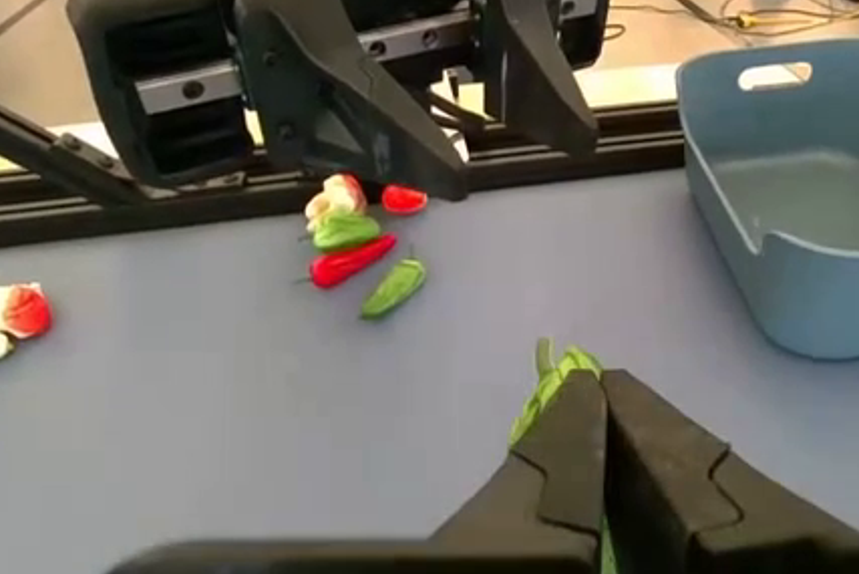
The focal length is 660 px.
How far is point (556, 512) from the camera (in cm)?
6.1
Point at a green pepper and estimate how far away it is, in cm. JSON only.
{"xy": [405, 278], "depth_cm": 37.6}
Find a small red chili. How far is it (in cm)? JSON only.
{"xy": [395, 204], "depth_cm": 44.1}
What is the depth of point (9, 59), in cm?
295.5
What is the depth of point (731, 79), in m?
0.433
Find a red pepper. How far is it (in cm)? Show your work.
Position in the image: (332, 266)
Opposite edges: (311, 279), (395, 237)
Apparent span = sqrt((395 - 311)^2 + (279 - 237)^2) = 94 px
True span ≈ 5.8 cm
Distance = focal length * true span / apparent span = 660 * 5.8 / 94 = 40.7 cm
